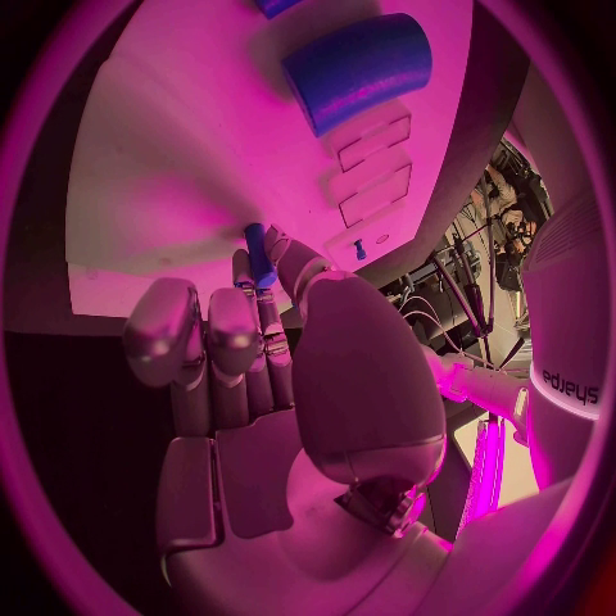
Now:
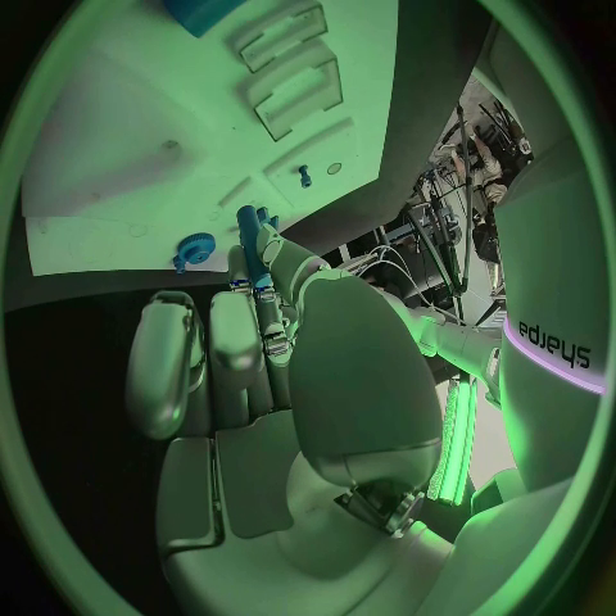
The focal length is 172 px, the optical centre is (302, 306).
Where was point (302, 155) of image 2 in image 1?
[360, 232]
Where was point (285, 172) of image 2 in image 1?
[343, 246]
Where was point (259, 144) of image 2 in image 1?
[329, 225]
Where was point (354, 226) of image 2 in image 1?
[386, 277]
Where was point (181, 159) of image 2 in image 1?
hidden
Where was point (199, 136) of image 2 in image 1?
[278, 216]
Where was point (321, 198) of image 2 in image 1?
[365, 261]
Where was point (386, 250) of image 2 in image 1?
[411, 293]
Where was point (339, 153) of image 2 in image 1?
[389, 226]
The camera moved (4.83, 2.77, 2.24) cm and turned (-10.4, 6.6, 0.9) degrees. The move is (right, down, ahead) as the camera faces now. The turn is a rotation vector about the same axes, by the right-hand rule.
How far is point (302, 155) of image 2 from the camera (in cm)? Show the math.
Match in image 1: (360, 232)
Lens distortion: too large to triangulate
Estimated depth ≈ 16.8 cm
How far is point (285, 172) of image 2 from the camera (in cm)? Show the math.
Match in image 1: (343, 246)
Lens distortion: too large to triangulate
Estimated depth ≈ 18.6 cm
